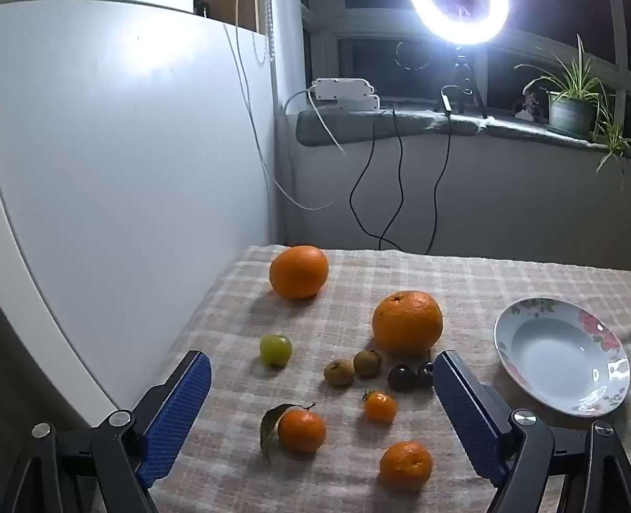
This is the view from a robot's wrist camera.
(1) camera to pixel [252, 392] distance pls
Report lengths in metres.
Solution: 0.279 metres.
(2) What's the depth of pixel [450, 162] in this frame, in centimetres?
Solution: 64.2 centimetres.
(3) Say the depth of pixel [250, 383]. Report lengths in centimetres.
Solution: 28.9 centimetres.
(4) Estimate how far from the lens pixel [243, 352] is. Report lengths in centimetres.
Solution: 32.8 centimetres.
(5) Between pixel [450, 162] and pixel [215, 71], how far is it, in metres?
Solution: 0.523 metres.
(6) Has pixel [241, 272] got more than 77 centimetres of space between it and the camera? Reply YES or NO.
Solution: NO.
